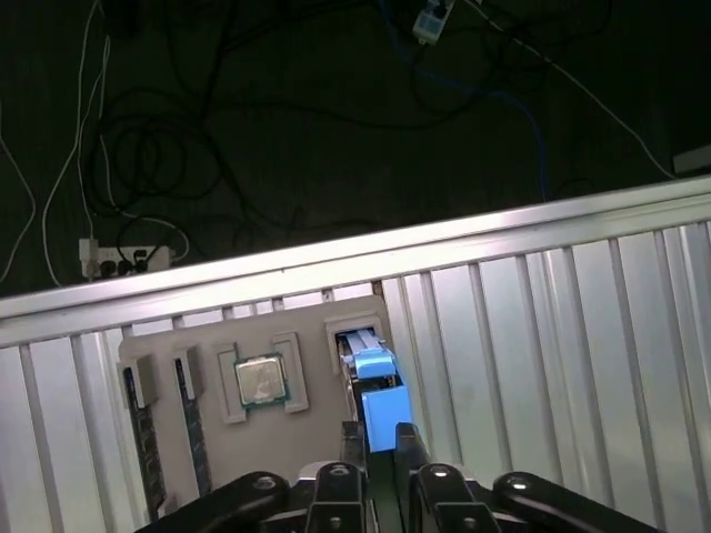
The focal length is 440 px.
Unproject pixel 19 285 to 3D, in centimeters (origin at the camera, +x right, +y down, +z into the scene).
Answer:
(-88.7, 3.6, 114.6)

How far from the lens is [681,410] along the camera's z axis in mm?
364

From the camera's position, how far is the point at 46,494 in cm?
33.8

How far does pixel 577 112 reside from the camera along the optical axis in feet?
3.96

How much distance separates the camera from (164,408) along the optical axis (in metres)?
0.33

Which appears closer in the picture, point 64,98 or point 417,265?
point 417,265

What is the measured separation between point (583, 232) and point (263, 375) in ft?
0.92

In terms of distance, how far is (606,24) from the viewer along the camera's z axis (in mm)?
1206

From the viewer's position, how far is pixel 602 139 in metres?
1.21

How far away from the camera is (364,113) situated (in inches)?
46.14

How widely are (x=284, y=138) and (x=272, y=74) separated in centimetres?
17.0

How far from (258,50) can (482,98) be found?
0.61 metres

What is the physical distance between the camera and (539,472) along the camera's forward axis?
358mm

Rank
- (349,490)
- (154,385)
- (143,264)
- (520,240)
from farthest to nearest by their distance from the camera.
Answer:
(143,264) > (520,240) > (154,385) > (349,490)

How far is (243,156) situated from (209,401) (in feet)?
3.07

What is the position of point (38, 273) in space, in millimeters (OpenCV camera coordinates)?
(-838, 4, 1148)

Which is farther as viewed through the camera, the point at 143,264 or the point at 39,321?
the point at 143,264

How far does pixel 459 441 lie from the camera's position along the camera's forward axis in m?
0.35

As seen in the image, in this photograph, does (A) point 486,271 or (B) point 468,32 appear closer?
(A) point 486,271

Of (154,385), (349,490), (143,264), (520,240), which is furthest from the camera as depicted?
(143,264)

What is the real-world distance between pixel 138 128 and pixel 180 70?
0.619 ft

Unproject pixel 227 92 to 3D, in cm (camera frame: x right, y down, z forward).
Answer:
(-33.8, -47.4, 115.2)

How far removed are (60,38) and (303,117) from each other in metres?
0.67
